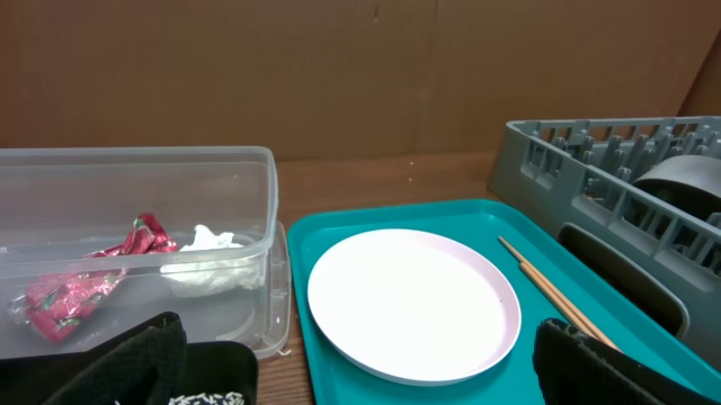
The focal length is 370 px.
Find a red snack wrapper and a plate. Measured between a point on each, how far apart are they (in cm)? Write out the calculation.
Red snack wrapper: pixel (61, 299), depth ≈ 23.8 cm
Plate: pixel (414, 305), depth ≈ 33.3 cm
Offset across the image ≈ 24.7 cm
Depth offset = 33.3 - 23.8 = 9.5 cm
Straight-line distance = √(offset across the image² + depth offset²) = √(24.7² + 9.5²) = 26.5 cm
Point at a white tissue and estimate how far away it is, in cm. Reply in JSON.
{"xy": [219, 276], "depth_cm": 23.9}
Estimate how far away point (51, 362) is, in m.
0.222
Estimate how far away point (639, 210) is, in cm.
37.2
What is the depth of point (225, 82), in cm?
53.6
